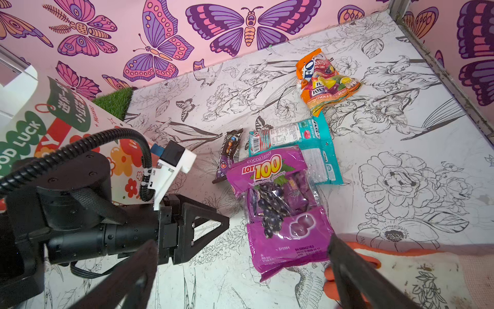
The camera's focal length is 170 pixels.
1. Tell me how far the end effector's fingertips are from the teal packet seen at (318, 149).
about 10.6 inches
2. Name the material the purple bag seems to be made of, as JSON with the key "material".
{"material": "plastic"}
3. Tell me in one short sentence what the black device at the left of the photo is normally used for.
It is a robotic gripper used for grasping and moving objects.
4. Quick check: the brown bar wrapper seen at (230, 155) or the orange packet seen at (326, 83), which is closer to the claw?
the brown bar wrapper
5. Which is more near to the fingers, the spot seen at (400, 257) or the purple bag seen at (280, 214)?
the purple bag
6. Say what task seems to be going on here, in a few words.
picking up snack packets
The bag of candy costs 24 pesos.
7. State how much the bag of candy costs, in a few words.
24 pesos
